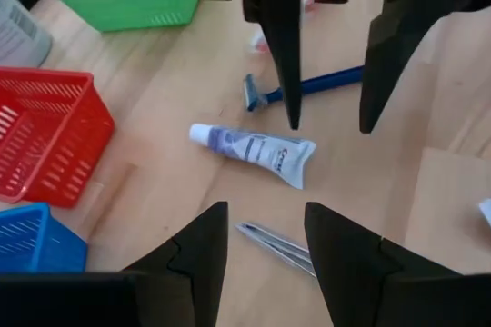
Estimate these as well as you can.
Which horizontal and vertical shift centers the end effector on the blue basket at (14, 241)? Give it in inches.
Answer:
Left 7.0 inches / down 2.7 inches.
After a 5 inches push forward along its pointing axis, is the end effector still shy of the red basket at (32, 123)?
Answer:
Yes.
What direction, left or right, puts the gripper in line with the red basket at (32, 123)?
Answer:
Left.
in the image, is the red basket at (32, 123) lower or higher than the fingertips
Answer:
Higher.
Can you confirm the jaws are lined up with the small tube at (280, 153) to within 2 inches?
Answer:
Yes.
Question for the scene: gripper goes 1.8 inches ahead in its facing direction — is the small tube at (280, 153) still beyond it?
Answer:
Yes.
